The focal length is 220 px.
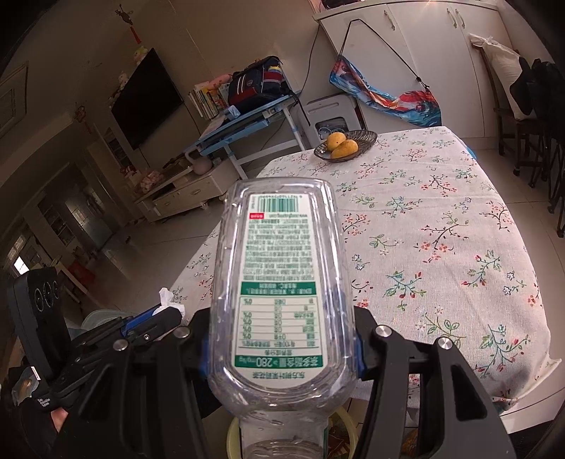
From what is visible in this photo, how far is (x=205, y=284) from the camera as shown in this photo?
30.1 cm

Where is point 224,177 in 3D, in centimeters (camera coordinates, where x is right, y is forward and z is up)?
(-47.6, 168.3, 48.4)

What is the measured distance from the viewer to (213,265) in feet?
1.091

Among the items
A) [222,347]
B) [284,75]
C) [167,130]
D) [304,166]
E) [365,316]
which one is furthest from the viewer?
[167,130]

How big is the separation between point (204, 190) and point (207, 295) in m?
1.629

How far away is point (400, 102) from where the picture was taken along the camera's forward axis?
860 millimetres

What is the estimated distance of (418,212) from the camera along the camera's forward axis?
224 millimetres

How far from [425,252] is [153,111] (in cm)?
244.9

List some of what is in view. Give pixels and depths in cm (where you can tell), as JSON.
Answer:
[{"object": "empty clear plastic bottle", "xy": [282, 282]}, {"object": "tissue", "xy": [169, 300], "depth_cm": 17.8}]

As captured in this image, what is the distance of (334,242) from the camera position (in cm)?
8.6

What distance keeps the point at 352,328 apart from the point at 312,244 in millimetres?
35

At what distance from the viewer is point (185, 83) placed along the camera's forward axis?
55.09 inches

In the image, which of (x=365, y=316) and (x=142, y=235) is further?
(x=142, y=235)

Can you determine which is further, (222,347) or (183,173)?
(183,173)

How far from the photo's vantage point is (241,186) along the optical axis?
0.316ft

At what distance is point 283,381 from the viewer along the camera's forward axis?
0.189 ft

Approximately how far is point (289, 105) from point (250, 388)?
4.565 ft

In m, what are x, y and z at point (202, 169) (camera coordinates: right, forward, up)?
(-0.656, 1.631, 0.551)
